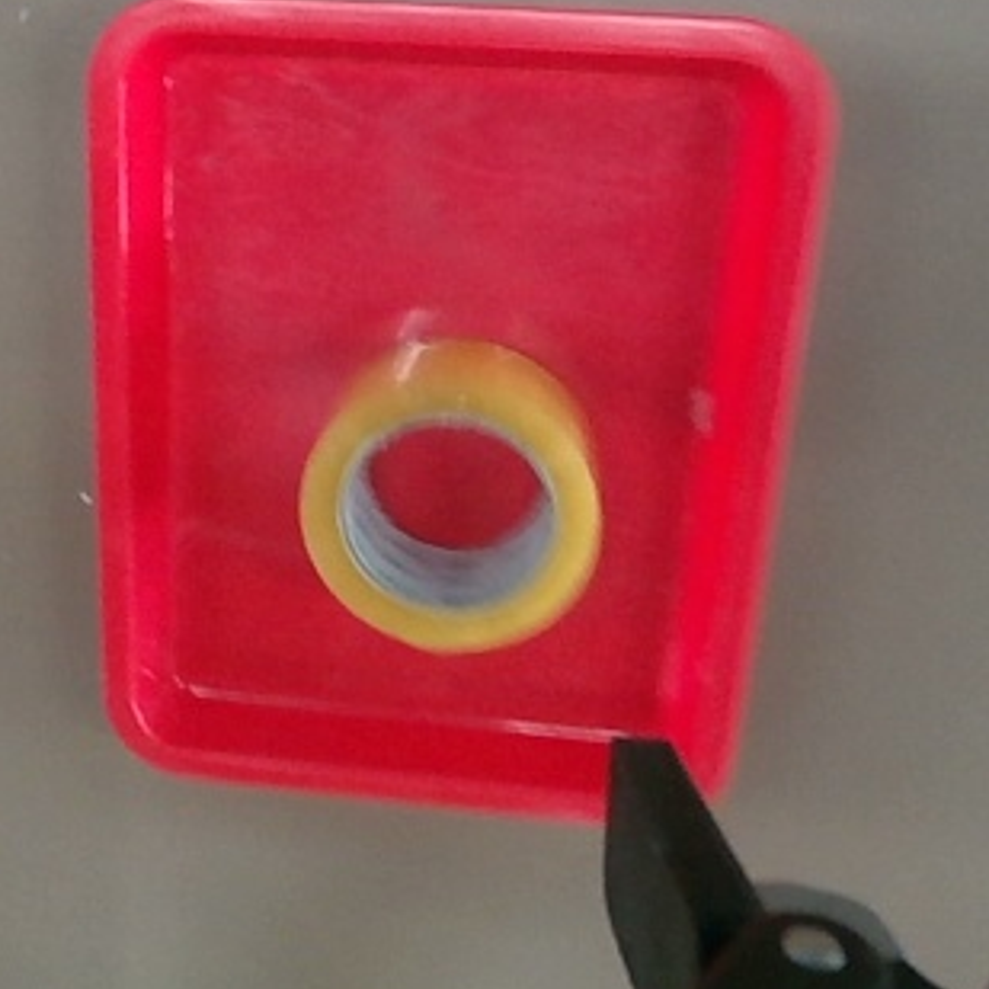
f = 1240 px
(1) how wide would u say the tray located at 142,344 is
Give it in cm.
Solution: 27 cm
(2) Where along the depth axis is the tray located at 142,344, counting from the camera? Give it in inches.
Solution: 19 in
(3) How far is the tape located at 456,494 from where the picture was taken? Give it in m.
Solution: 0.52 m
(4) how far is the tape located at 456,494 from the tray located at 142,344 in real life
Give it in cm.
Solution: 14 cm
